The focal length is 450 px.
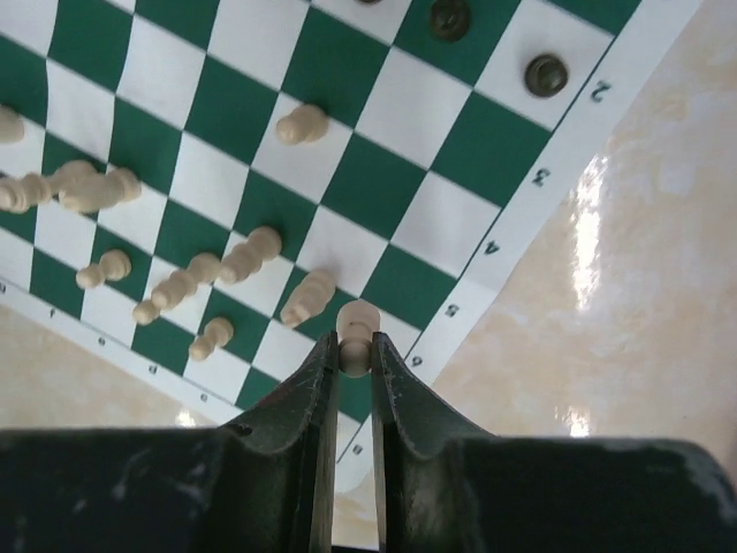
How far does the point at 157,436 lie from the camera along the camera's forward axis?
34 mm

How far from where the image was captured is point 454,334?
0.745ft

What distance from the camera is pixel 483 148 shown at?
18.9 centimetres

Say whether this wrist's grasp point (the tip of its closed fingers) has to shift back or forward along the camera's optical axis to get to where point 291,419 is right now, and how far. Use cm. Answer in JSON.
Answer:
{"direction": "back", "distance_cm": 7.1}

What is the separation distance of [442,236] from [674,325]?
0.367ft

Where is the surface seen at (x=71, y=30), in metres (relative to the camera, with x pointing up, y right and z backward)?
(0.116, -0.138, -0.208)

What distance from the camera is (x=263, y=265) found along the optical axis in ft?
0.77

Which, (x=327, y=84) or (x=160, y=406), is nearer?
(x=327, y=84)

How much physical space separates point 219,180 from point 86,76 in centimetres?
8.0

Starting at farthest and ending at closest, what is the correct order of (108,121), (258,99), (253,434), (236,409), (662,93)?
(236,409)
(108,121)
(258,99)
(662,93)
(253,434)

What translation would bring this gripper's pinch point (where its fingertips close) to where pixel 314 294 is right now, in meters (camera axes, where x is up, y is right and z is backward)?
(0.014, -0.021, -0.061)

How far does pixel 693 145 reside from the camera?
0.565ft

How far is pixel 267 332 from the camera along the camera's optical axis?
25.4 cm

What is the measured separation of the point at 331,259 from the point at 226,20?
11.5 cm

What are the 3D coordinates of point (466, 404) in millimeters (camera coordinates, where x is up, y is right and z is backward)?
(-68, 53, -244)

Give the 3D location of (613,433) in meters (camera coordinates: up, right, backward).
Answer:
(-0.080, 0.127, -0.232)

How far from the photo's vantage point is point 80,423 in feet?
1.08

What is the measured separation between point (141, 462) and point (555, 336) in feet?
0.70

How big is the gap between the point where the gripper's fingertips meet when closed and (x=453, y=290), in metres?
0.08

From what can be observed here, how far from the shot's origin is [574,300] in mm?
207

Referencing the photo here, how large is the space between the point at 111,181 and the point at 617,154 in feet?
0.75

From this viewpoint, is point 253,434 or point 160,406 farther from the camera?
point 160,406

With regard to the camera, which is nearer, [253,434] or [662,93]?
[253,434]

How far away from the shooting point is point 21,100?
0.23 metres

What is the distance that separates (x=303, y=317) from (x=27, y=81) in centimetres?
18.4

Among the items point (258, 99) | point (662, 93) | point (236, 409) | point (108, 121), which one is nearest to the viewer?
point (662, 93)

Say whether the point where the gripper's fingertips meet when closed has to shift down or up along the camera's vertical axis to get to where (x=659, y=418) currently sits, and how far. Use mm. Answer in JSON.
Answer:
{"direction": "down", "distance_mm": 49}
